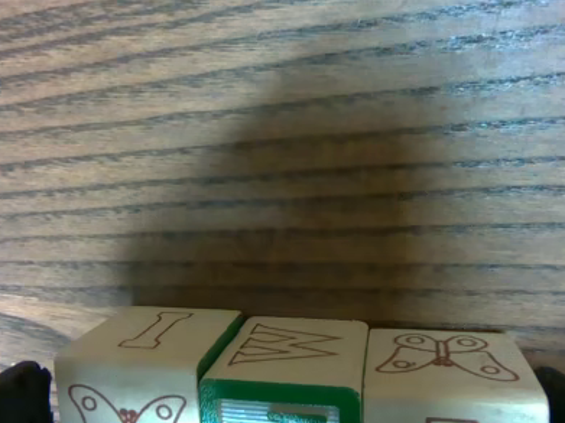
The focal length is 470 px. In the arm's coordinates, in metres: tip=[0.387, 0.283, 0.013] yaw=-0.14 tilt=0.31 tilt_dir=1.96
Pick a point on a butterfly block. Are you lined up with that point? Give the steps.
Butterfly block: pixel (454, 397)
Going straight down, the gripper lands at: (297, 389)
Gap right in the image ≈ 0.028 m
Gap up in the image ≈ 0.009 m
Image right, in the arm's axes = (cos(yaw), sin(yaw)) = (cos(-0.14), sin(-0.14)) = (0.990, -0.140)
Image up, in the arm's axes = (-sin(yaw), cos(yaw)) = (0.140, 0.990)
Move = gap right * image right + gap up * image up = 0.028 * (0.990, -0.140) + 0.009 * (0.140, 0.990) = (0.029, 0.005) m
New position = tip + move = (0.387, 0.283) + (0.029, 0.005) = (0.416, 0.288) m
Length of the move = sqrt(0.029^2 + 0.005^2) = 0.029 m
Lined up (within 0.02 m)? 0.029 >= 0.02, so no
